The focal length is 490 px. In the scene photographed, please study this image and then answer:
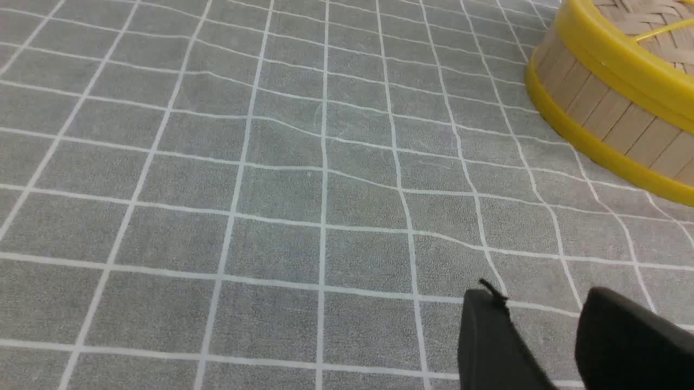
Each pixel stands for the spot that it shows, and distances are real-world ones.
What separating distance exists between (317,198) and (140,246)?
96mm

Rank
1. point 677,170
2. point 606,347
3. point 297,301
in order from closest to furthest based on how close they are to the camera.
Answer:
point 606,347 → point 297,301 → point 677,170

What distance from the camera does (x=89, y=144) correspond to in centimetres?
26.8

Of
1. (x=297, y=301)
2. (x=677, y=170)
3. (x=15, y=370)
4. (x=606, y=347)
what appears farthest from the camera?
(x=677, y=170)

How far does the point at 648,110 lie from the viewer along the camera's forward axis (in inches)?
13.25

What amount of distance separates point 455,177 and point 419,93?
0.091 meters

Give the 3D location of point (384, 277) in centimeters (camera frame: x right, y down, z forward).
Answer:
(1.8, 3.9, 25.2)

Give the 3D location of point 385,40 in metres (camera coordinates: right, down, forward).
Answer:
(0.031, -0.140, 0.426)

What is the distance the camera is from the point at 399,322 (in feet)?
0.775

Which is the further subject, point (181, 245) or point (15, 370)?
point (181, 245)

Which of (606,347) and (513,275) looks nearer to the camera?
(606,347)

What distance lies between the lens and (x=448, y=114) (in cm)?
37.1

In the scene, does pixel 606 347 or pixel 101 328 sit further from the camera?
pixel 101 328

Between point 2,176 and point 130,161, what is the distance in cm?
5.9

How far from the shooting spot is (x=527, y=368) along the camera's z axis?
0.281 ft

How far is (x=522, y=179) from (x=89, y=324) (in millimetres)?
270

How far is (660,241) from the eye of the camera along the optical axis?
0.323 m

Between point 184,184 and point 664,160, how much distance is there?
323 mm

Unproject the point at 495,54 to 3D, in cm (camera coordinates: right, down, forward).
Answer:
(13.6, -13.6, 45.6)

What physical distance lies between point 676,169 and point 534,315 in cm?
17.9

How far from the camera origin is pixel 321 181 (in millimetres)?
289

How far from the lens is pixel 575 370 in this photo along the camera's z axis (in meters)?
0.113

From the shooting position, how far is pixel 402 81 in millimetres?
387
